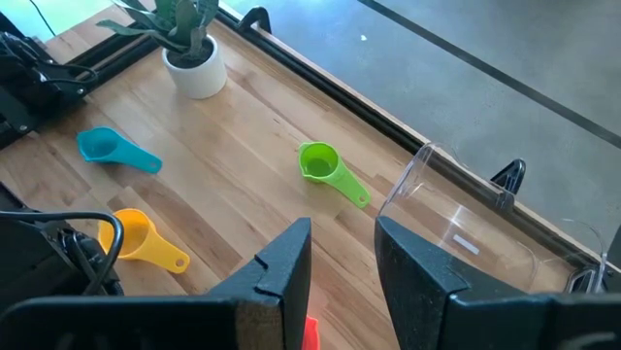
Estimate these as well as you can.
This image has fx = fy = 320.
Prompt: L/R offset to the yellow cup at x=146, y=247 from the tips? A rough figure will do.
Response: 25 cm to the left

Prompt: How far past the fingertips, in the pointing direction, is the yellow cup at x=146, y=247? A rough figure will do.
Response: 28 cm

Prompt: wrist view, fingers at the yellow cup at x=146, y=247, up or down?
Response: Down

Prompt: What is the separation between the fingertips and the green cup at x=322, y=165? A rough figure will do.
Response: 43 cm

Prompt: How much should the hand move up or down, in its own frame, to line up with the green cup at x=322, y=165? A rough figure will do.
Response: 12 cm down

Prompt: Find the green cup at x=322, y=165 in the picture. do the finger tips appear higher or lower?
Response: Lower

